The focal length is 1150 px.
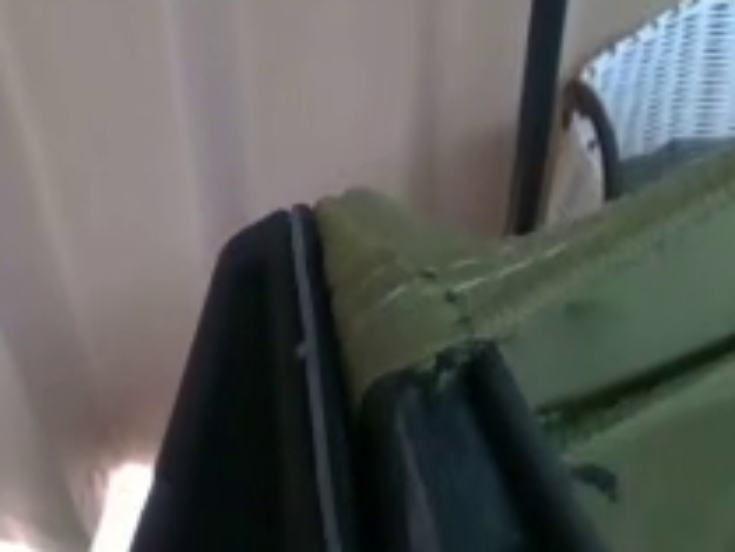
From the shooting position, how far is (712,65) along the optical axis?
1.121m

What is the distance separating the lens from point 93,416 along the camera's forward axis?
104.2 centimetres

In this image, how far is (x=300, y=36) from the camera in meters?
0.914

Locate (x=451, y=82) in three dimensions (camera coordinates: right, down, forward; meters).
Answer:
(0.070, -0.172, 1.037)

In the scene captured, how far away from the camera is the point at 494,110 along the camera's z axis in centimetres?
108.9

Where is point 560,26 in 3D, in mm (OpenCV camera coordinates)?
(116, -155, 734)

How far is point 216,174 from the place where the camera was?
3.049 feet

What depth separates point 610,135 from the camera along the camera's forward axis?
0.847 meters

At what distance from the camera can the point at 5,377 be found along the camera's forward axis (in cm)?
93.0

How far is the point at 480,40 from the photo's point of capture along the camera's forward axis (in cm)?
102.2

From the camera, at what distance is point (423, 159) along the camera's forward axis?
106.9 centimetres

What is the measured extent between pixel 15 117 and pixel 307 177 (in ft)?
0.924

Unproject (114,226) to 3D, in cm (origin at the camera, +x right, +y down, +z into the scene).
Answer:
(-20.4, -4.1, 91.3)
